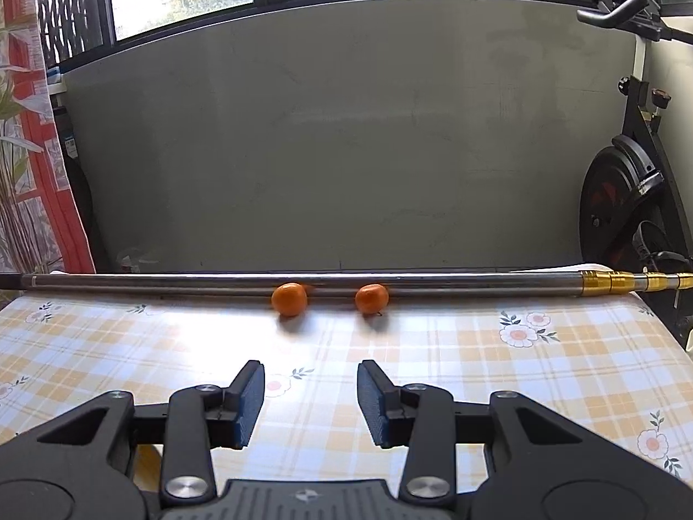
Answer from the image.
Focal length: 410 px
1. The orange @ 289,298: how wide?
3.8 centimetres
